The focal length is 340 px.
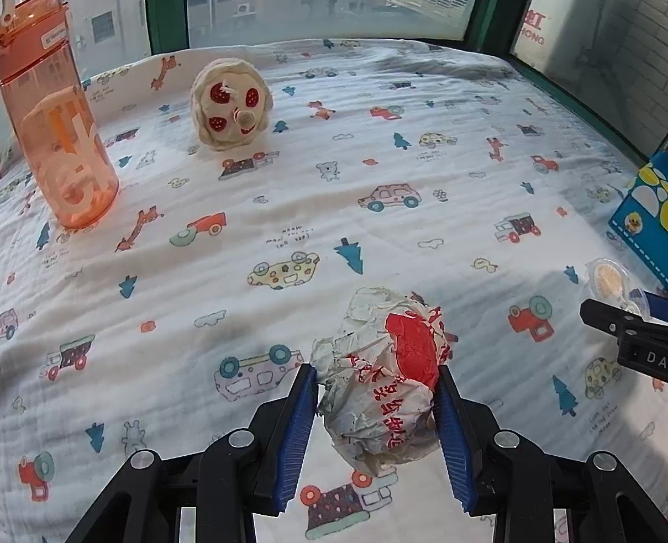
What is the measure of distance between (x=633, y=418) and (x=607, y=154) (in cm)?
42.5

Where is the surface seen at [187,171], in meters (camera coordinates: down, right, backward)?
(-0.094, -0.139, -0.292)

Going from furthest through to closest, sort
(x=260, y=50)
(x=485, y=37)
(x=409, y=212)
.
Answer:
(x=485, y=37)
(x=260, y=50)
(x=409, y=212)

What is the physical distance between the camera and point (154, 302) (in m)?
0.211

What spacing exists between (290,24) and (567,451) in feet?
2.042

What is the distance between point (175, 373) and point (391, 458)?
0.464 feet

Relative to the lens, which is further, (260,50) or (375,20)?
(375,20)

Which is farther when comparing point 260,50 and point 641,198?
point 260,50

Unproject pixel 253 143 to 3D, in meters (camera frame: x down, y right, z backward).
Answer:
(-0.127, -0.082, -0.318)

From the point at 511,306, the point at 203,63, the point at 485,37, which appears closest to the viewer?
the point at 511,306

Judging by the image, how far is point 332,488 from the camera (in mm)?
152

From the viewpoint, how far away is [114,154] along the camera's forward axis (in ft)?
1.026

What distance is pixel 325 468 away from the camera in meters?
0.158

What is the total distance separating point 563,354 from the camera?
0.649 feet

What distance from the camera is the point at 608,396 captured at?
0.176 m

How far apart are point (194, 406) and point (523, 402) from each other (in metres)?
0.200

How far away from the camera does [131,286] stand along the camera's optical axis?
0.714 ft

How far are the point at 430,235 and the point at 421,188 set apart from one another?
56 millimetres

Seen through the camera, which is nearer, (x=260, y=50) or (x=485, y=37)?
(x=260, y=50)

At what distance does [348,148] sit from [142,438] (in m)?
0.296

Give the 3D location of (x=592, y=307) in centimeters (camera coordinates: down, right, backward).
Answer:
(2.3, 17.5, -18.3)

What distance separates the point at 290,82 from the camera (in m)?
0.410

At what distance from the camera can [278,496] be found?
62 mm
